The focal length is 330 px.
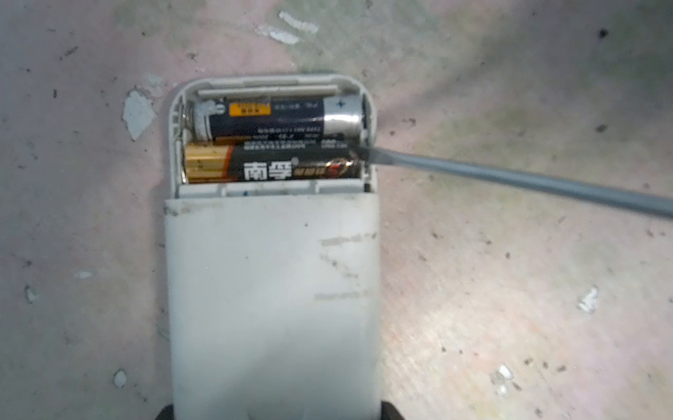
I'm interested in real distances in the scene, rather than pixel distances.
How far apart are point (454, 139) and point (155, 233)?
0.09 metres

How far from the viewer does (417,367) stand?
0.328 feet

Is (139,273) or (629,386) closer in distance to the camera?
(139,273)

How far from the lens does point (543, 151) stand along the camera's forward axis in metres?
0.10

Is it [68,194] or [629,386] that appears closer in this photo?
[68,194]

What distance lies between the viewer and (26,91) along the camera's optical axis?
83 millimetres

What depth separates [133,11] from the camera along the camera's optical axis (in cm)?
8.8

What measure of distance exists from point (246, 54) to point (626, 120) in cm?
10.6

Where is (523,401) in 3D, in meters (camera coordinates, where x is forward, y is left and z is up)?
(0.105, -0.053, -0.052)

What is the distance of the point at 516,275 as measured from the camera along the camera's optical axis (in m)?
0.10

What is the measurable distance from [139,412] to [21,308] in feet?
0.15

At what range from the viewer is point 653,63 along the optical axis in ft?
0.36

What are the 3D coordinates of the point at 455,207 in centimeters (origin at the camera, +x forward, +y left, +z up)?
(10.2, -3.2, 0.0)

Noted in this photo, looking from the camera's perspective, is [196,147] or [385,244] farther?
[385,244]

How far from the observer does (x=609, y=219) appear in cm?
10.8

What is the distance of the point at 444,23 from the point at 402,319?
0.258 ft

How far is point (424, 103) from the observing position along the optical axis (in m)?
0.10
